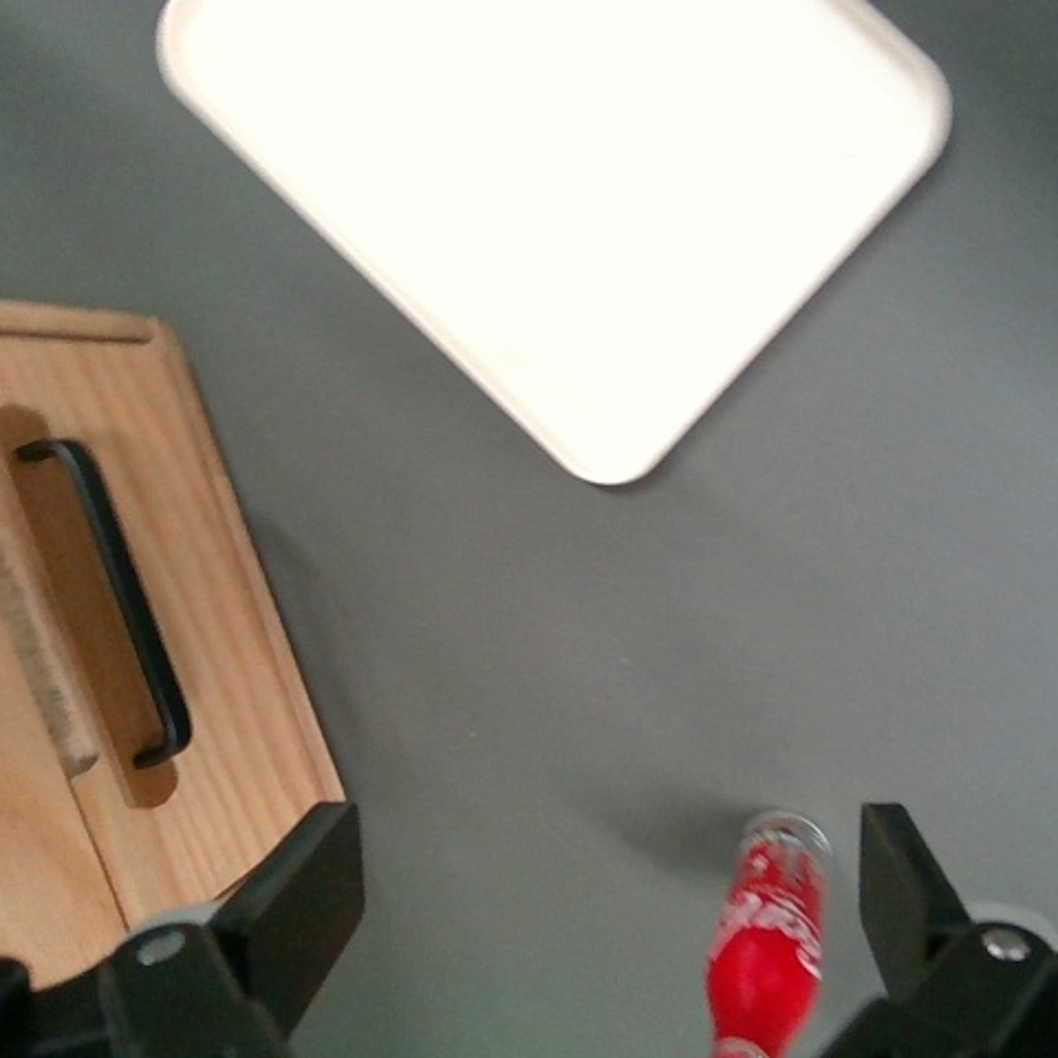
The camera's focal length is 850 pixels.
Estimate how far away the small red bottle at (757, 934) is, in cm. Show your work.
Actual size ≈ 5.1 cm
Edges: (714, 933), (820, 937)
Size in pixels = √((820 − 714)² + (937 − 933)²) = 106 px
Distance = focal length × actual size / size in pixels = 850 × 5.1 / 106 = 40.9 cm
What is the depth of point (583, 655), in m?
0.508
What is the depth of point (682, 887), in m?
0.522
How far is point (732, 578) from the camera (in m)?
0.477
